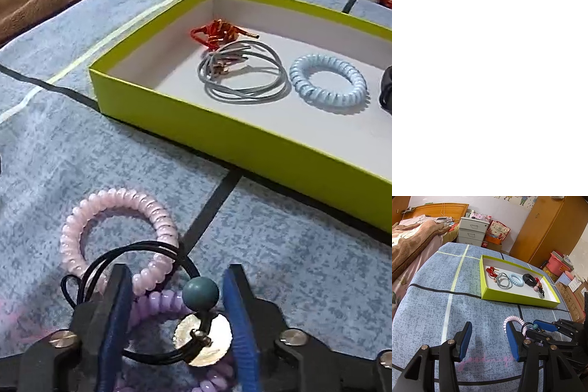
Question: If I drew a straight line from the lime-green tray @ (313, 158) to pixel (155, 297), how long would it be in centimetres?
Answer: roughly 8.4 cm

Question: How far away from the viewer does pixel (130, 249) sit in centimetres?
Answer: roughly 13.3 cm

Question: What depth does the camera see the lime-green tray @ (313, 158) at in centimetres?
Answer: roughly 13.0 cm

